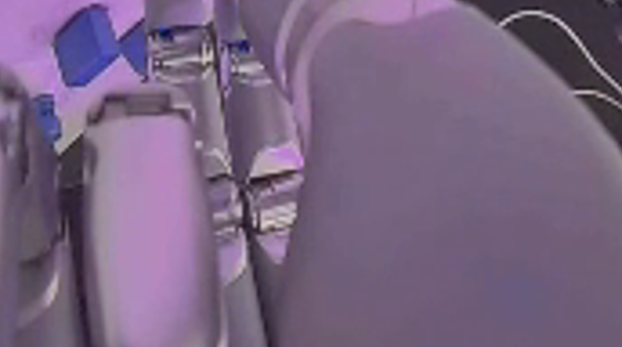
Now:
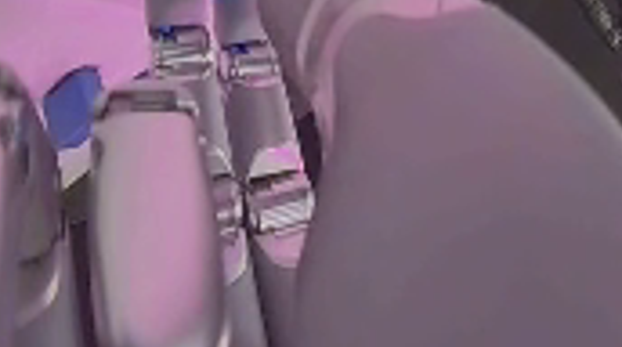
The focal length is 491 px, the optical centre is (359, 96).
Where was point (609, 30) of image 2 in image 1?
out of view
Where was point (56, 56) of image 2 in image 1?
out of view
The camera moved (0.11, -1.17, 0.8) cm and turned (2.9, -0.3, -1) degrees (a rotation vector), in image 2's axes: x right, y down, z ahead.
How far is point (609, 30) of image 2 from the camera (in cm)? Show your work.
Match in image 1: out of view, so can't triangulate
Depth by eye ≈ 63.8 cm
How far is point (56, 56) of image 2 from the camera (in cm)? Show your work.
Match in image 1: out of view, so can't triangulate
Depth by eye ≈ 14.4 cm
